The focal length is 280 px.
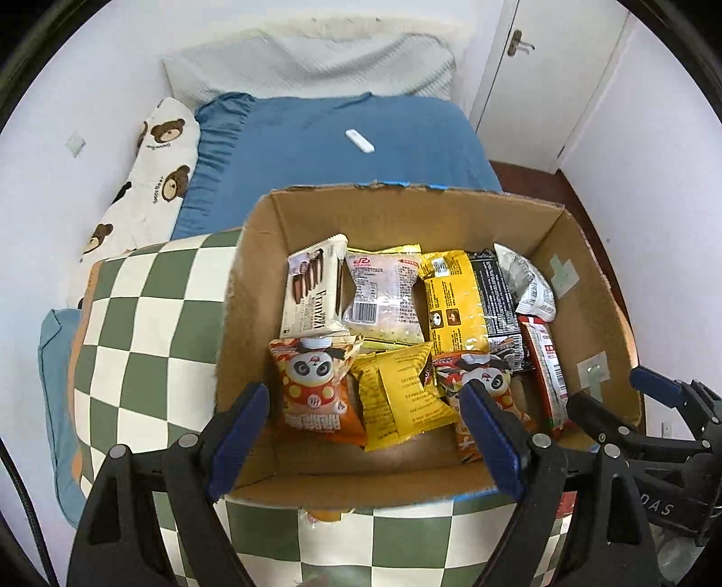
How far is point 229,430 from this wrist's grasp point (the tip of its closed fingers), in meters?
0.068

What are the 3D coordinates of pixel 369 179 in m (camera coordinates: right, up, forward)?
(0.022, 0.403, 0.811)

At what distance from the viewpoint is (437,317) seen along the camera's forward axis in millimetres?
248

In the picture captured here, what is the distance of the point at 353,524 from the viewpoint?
200 mm

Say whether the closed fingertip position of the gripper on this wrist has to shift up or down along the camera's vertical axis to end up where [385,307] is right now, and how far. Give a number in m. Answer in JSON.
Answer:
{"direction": "up", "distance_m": 0.035}

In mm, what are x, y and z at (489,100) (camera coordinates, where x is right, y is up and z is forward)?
(712, 1154, 1114)

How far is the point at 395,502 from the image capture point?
0.115m

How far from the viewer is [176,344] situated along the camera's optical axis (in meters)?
0.250

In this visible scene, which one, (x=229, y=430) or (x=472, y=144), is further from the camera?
(x=472, y=144)

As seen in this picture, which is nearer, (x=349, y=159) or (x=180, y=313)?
(x=180, y=313)

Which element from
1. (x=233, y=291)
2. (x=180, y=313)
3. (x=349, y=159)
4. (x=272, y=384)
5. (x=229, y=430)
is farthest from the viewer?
(x=349, y=159)

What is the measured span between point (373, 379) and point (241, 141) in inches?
42.30

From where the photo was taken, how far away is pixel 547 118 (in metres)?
1.139

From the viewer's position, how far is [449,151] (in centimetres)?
87.7

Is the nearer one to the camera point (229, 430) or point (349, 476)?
point (229, 430)

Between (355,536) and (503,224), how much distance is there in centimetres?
35.0

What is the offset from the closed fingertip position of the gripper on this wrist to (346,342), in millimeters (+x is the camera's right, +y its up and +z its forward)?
(-12, 7, 88)

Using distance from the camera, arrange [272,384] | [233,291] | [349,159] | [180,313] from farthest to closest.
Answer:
[349,159]
[180,313]
[272,384]
[233,291]

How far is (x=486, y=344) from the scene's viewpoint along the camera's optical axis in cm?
23.1

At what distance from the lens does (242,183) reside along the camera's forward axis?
79.0 cm

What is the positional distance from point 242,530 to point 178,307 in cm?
25.0

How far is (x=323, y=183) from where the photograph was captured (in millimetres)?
798

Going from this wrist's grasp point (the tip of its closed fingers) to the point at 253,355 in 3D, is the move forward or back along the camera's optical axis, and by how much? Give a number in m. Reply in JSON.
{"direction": "forward", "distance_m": 0.067}

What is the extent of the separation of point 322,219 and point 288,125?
94.8 cm

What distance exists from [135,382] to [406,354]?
0.979ft

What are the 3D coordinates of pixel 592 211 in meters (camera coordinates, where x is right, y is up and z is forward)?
(1.550, 0.644, 1.307)

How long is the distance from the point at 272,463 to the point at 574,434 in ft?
0.912
